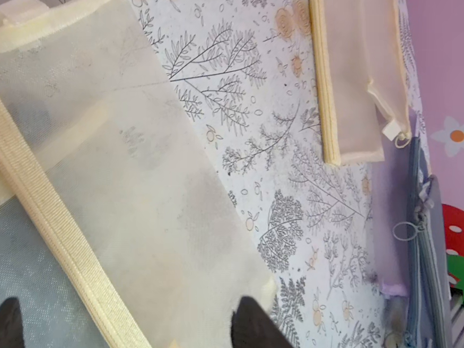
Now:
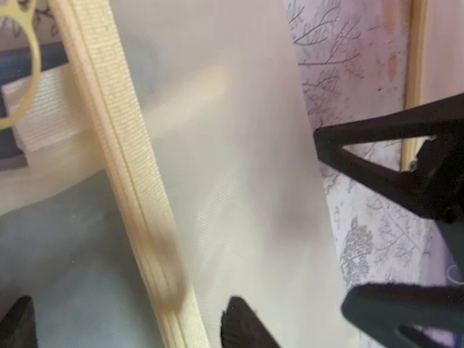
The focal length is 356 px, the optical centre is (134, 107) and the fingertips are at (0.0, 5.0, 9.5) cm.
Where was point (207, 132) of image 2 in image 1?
[97, 152]
